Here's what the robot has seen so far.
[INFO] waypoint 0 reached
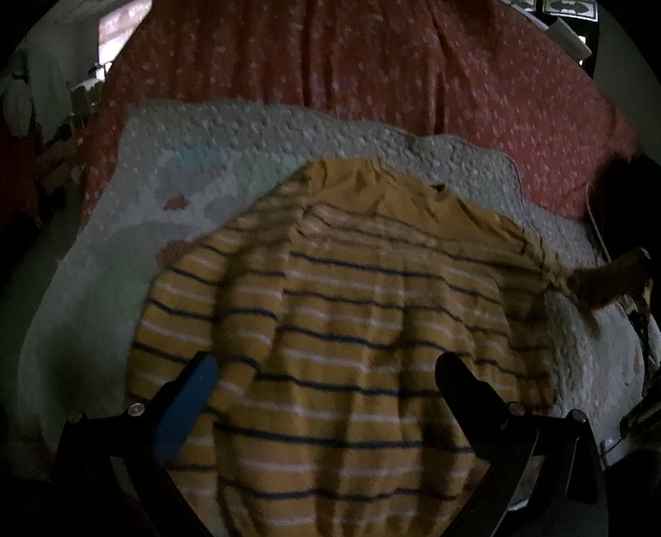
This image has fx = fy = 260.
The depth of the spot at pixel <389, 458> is 12.5 cm.
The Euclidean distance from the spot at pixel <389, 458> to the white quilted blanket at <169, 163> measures 46.7 cm.
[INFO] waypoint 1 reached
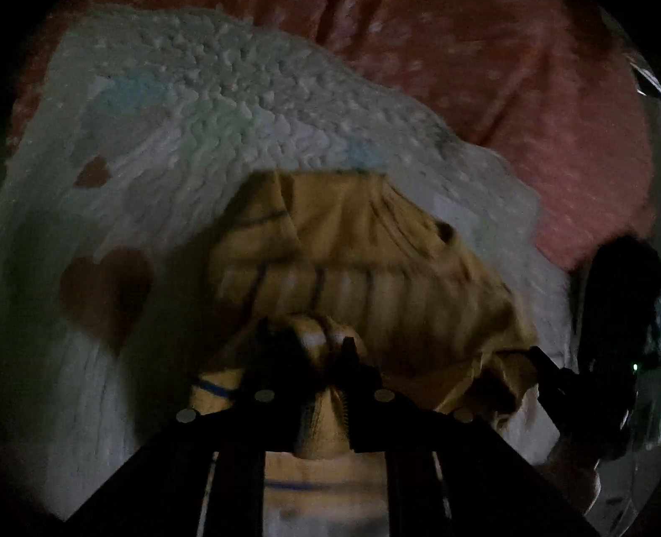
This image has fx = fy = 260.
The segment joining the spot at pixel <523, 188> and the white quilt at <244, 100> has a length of 40.0 cm.
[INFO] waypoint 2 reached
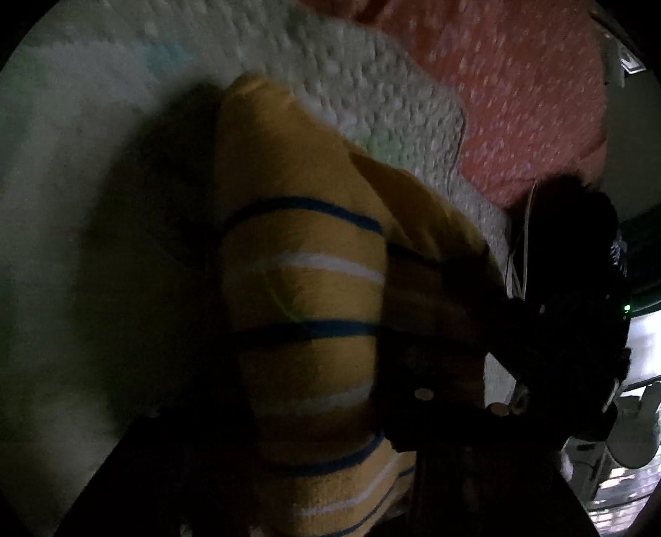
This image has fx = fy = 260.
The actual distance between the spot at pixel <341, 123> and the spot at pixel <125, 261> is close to 23.4 cm.
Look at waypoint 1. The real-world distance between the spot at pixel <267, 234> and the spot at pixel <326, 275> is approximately 5.4 cm.
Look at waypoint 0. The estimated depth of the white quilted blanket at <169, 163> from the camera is 33.5 cm.
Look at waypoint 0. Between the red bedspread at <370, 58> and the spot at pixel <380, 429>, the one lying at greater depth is the red bedspread at <370, 58>.
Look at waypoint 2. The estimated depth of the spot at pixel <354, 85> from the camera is 21.3 cm.
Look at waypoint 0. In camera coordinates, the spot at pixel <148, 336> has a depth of 15.0 cm.
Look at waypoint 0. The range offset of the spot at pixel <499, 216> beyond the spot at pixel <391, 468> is 24.3 cm.
